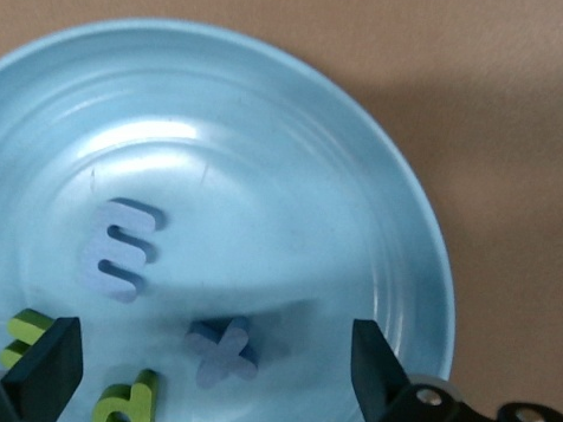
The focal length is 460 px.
Is the target, the blue plate at column 253, row 156, left or right of where the fingers are?
Answer:
right
